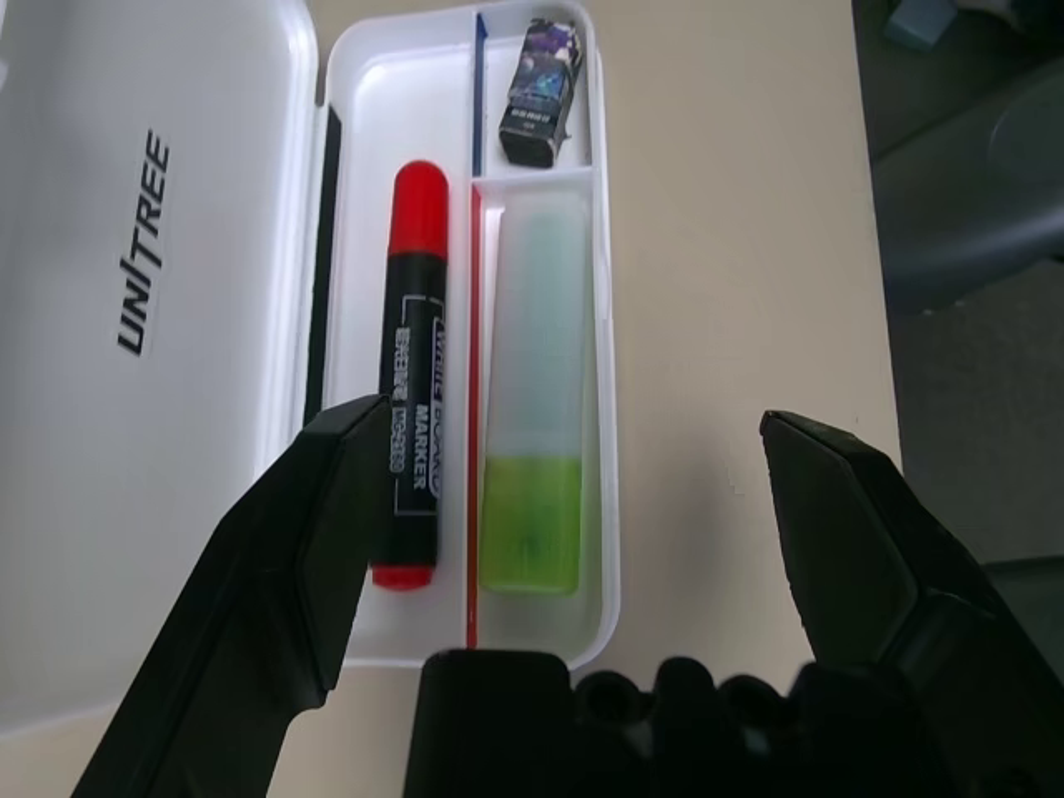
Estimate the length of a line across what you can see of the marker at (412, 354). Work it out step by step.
True size: about 12.4 cm
Endpoints: (403, 589), (421, 161)
Size in the image = sqrt((421 - 403)^2 + (589 - 161)^2) = 428 px
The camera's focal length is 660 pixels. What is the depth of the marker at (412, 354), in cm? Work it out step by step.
Distance = focal length * true size / size in the image = 660 * 12.4 / 428 = 19.1 cm
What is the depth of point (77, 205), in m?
0.134
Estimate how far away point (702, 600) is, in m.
0.168
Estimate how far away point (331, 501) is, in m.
0.092
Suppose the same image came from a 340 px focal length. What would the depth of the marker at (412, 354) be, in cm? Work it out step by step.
Distance = focal length * true size / size in the image = 340 * 12.4 / 428 = 9.9 cm
